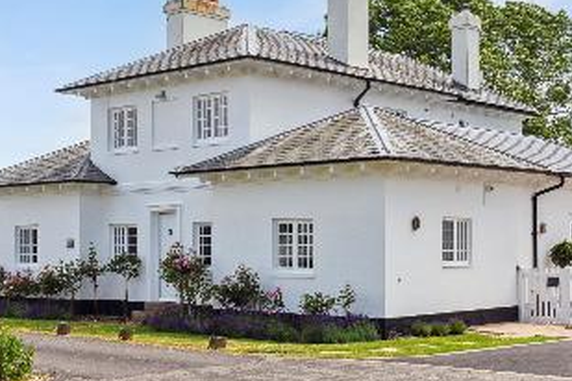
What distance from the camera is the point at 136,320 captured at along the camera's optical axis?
28.3m

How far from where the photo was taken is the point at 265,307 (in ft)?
82.1

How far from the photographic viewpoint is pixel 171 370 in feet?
57.0

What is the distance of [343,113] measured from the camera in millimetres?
26672

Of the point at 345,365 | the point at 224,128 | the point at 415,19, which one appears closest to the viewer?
the point at 345,365

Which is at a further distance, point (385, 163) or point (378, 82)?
point (378, 82)

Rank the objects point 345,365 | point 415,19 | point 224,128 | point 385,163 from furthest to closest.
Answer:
point 415,19 > point 224,128 > point 385,163 > point 345,365

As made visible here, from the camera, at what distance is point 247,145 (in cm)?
2700

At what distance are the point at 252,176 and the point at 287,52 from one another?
4461mm

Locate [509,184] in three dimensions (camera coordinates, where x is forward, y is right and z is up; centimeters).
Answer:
(2629, 530, 15)

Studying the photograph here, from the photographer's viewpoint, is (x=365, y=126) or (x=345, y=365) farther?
(x=365, y=126)

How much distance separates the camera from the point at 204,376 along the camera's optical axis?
16654 millimetres

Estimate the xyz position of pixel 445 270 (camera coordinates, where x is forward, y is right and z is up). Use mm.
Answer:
(24425, 3479, -1753)

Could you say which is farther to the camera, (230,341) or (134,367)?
(230,341)

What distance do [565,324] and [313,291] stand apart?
5864 millimetres

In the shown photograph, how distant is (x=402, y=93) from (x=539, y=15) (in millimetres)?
24102

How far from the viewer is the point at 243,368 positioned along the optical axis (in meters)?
17.5

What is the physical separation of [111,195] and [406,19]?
2240 centimetres

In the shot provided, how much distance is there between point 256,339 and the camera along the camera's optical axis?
23.5m

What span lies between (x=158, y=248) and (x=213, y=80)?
15.7ft

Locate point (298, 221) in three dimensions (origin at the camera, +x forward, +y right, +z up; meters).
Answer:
(24.71, 0.29, -0.67)

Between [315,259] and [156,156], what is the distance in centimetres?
720

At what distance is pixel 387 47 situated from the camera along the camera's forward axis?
4964 cm
